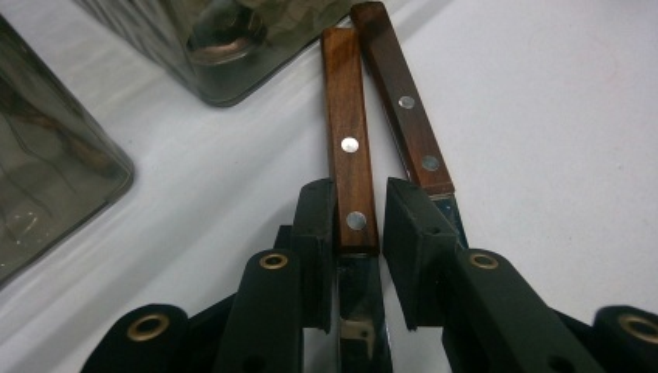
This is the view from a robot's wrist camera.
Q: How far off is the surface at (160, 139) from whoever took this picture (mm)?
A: Approximately 128 mm
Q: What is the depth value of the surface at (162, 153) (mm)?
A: Approximately 126 mm
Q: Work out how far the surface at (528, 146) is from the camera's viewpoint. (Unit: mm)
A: Approximately 130 mm
